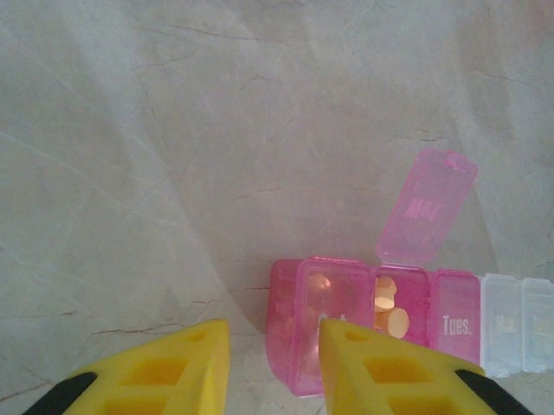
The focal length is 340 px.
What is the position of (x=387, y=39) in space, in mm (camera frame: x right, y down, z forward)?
(54, -79, 157)

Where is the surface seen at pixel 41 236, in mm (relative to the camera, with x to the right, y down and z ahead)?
(-61, 7, 89)

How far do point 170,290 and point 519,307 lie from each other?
0.477 feet

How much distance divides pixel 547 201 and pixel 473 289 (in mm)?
124

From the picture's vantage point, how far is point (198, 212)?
0.358 feet

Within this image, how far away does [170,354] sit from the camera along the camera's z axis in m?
0.071

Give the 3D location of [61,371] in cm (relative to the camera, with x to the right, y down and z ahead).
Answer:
(-5.5, 4.3, 8.8)

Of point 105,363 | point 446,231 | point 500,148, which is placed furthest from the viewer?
point 500,148

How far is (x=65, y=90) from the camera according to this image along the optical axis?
0.095 metres

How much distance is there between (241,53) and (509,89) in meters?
0.173

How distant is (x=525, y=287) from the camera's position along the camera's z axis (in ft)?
0.490

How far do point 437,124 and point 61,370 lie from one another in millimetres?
180

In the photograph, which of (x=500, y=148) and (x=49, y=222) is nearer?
(x=49, y=222)

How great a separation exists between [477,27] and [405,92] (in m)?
0.081

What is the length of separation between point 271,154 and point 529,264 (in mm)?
171

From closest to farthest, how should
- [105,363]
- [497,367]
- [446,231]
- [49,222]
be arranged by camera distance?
[105,363]
[49,222]
[497,367]
[446,231]

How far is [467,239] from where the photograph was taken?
17.0 centimetres

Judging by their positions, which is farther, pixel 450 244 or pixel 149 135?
pixel 450 244

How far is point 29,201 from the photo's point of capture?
89mm

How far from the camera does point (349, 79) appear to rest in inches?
5.67

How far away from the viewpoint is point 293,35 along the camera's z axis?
133 millimetres

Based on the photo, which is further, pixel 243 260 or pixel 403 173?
pixel 403 173

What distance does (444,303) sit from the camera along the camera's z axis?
0.126m
